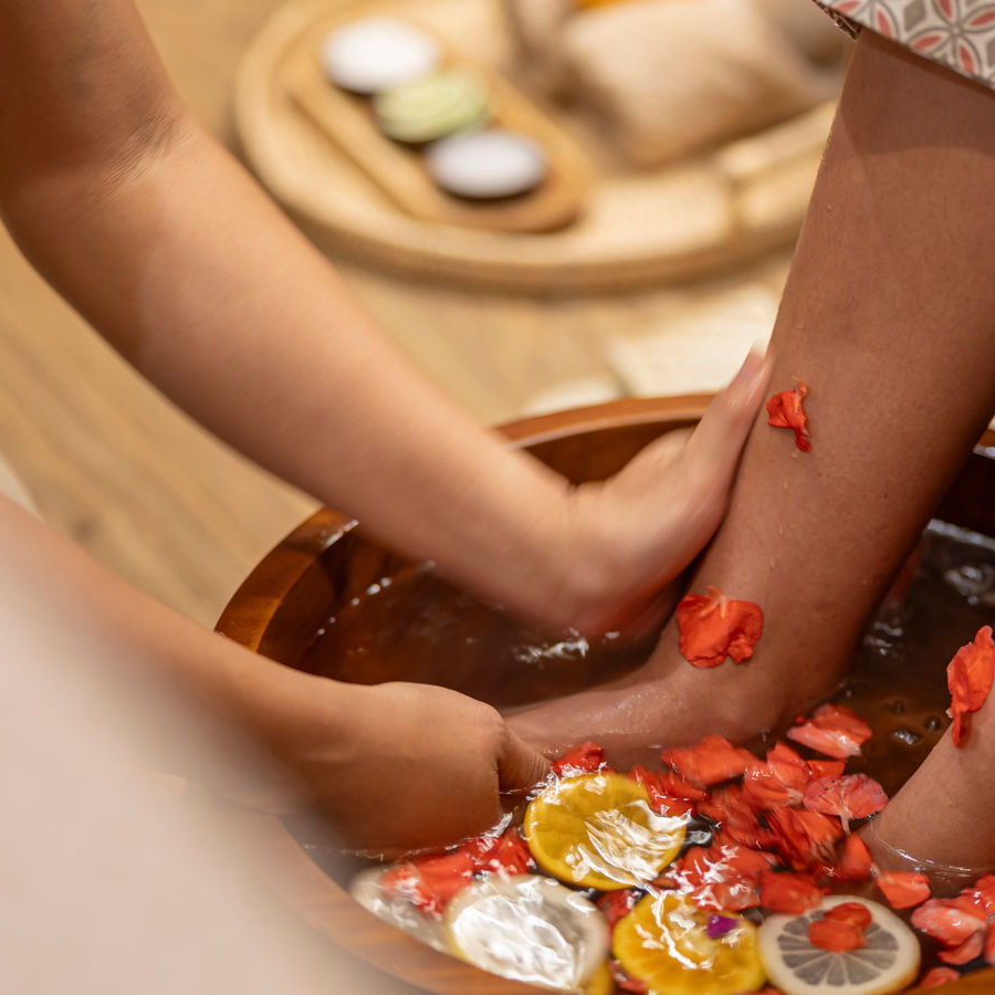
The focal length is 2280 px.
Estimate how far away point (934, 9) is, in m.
0.682
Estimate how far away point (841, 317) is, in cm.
77.2
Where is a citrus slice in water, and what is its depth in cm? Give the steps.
Pixel: (529, 932)
Opposite edges: (446, 909), (605, 952)
Apparent span = √((605 − 446)² + (952 − 909)²) = 165 px
Real span ≈ 5.3 cm
Depth = focal length × real span ÷ apparent span = 2280 × 5.3 ÷ 165 = 73.2 cm
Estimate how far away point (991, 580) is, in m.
0.862
